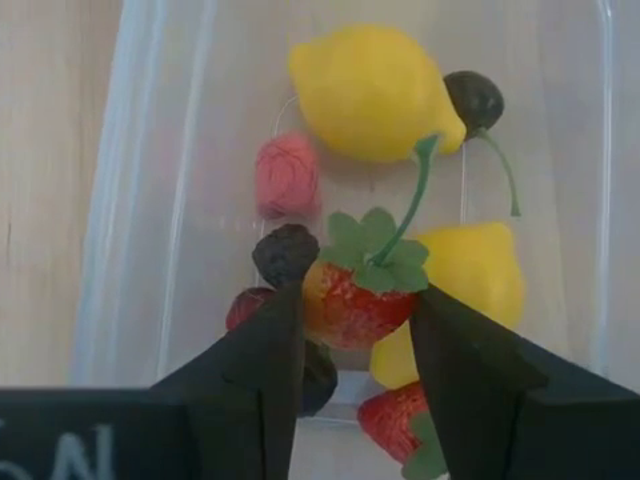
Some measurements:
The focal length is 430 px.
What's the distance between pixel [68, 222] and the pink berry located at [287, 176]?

Roughly 3.7 inches in a straight line.

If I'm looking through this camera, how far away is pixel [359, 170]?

Looks like 7.0 inches.

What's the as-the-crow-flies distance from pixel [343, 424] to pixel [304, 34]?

It comes to 6.3 inches.

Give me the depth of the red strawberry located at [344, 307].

It's 3.9 inches away.

